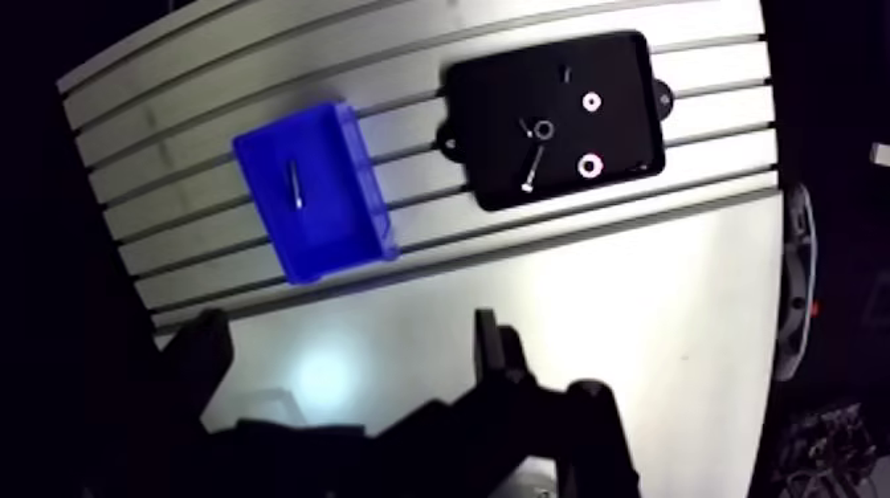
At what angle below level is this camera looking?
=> 70 degrees
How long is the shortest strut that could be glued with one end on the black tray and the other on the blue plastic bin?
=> 0.07 m
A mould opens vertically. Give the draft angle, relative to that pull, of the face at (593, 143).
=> 88 degrees
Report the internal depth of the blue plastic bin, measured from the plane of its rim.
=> 0.07 m
